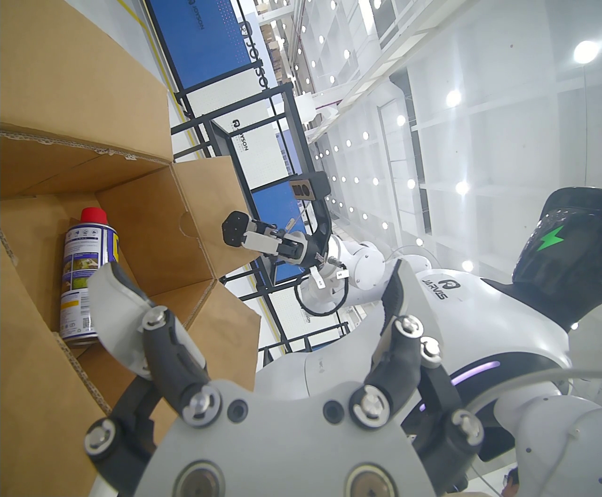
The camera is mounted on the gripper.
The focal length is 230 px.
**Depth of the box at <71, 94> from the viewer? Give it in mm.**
182 mm.

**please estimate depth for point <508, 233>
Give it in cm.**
401.7 cm.

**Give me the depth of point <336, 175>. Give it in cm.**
728.3 cm.

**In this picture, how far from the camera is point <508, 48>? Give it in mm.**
3014 mm.

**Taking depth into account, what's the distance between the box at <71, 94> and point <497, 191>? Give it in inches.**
221.2 in.

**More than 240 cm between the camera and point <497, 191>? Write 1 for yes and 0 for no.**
1

